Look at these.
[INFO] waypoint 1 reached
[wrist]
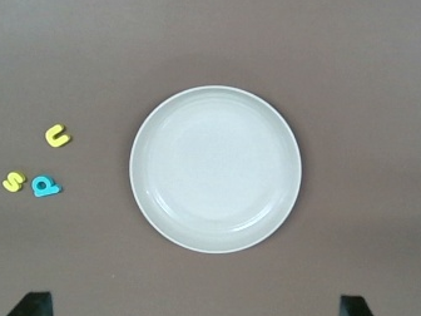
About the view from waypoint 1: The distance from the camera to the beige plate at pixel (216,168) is 0.58 m.
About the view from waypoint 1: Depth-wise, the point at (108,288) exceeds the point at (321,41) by 0.09 m.
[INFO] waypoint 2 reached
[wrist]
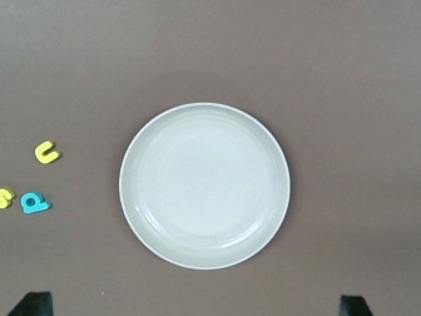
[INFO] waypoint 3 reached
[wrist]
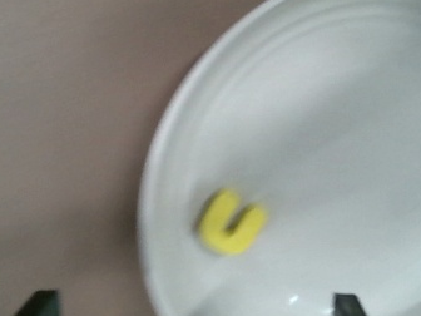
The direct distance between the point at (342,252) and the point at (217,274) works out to 0.06 m.
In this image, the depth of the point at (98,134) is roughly 0.20 m.
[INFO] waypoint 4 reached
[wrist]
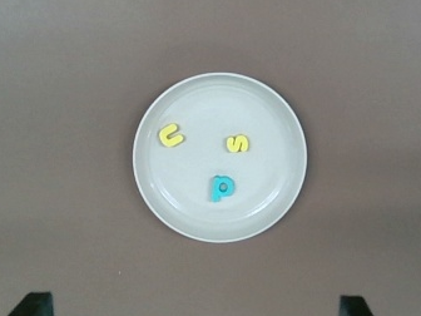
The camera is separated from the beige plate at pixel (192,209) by 0.58 m.
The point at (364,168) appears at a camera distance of 0.57 m.
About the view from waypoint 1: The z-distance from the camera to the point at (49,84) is 0.58 m.
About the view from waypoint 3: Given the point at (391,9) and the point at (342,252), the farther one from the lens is the point at (342,252).
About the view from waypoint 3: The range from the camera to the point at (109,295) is 0.22 m.
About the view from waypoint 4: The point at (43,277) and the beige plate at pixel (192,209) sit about 0.21 m from each other.
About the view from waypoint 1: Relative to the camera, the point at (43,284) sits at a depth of 0.64 m.
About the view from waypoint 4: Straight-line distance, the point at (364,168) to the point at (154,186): 0.25 m.
